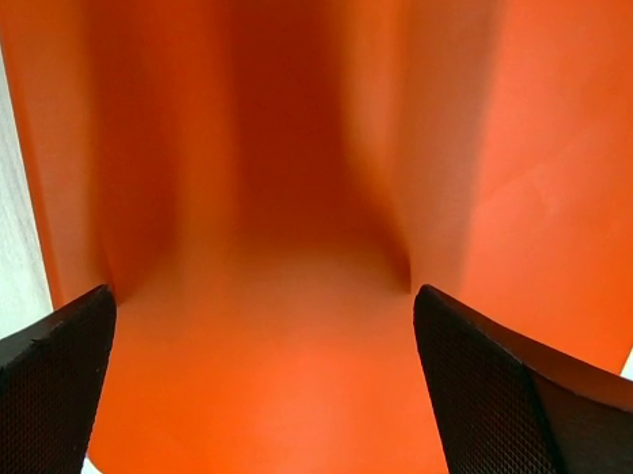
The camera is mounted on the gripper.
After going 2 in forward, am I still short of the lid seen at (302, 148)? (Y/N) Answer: N.
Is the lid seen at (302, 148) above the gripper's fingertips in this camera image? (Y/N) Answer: Y.
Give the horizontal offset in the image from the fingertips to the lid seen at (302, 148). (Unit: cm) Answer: 1.0 cm right.
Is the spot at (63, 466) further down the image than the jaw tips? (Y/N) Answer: Y.
